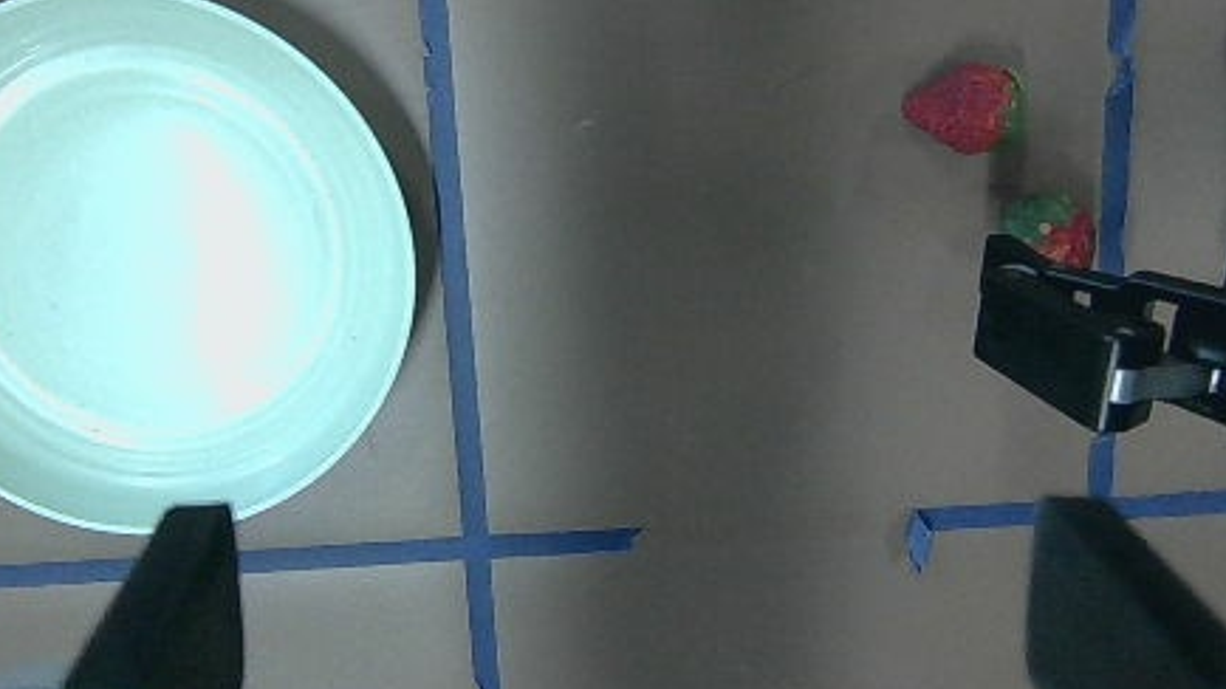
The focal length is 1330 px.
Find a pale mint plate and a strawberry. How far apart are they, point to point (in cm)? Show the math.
Pale mint plate: pixel (128, 244), depth ≈ 47.1 cm
Strawberry: pixel (970, 108), depth ≈ 43.8 cm
Difference across the image ≈ 29.2 cm
Depth difference = 47.1 − 43.8 = 3.3 cm
Distance = √(difference across the image² + depth difference²) = √(29.2² + 3.3²) = 29.4 cm
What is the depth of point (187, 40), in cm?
44.7
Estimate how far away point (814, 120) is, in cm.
46.5
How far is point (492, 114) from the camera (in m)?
0.464
